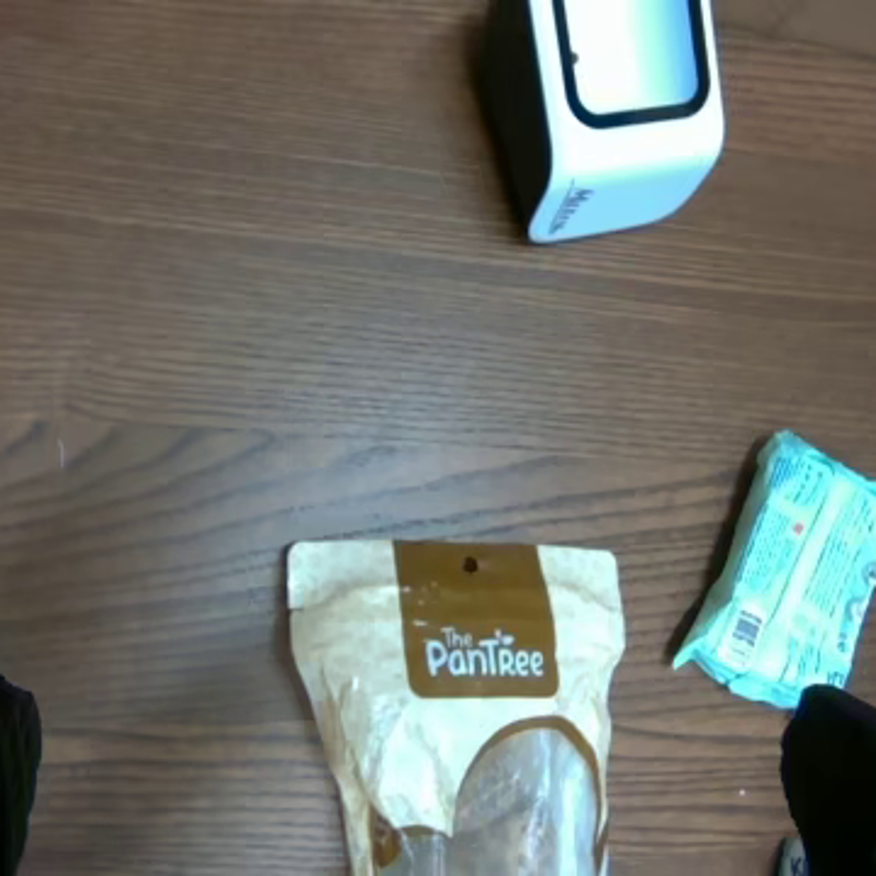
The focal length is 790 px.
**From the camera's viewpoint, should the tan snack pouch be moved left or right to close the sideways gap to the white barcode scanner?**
right

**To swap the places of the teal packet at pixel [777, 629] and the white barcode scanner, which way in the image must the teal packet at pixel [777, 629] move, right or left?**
left

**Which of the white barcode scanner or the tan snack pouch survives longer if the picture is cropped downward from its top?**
the tan snack pouch

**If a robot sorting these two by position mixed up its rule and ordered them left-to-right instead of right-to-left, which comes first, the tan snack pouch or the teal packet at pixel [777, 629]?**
the tan snack pouch

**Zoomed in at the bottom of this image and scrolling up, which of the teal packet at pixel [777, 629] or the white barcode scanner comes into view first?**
the teal packet

